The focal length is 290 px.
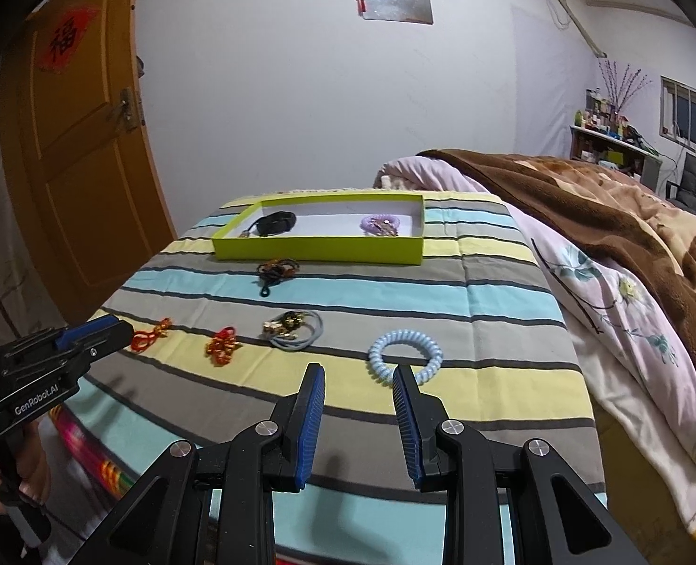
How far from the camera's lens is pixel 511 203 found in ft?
1.887

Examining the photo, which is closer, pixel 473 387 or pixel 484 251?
pixel 473 387

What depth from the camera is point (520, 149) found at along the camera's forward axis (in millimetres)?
1558

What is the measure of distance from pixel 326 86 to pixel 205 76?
1.923 ft

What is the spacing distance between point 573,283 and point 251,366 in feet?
1.453

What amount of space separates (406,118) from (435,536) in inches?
63.00

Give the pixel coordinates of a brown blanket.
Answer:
(618,205)

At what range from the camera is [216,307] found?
0.952 feet

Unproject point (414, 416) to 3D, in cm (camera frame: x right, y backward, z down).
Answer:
(2.1, -8.3, 4.2)

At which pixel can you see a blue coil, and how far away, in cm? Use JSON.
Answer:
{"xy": [405, 354], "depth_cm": 21.5}

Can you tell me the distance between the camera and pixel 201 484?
0.059 m

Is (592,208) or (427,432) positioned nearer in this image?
(427,432)

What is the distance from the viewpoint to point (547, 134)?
1525 millimetres

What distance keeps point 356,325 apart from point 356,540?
0.562 feet

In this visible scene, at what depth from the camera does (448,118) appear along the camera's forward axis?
4.483ft

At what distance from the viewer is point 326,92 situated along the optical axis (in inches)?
46.22

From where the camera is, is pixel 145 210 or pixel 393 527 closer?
pixel 393 527

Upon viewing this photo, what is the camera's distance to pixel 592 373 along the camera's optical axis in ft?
0.947

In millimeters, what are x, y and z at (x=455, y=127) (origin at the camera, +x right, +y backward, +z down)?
(600, -1401, -894)
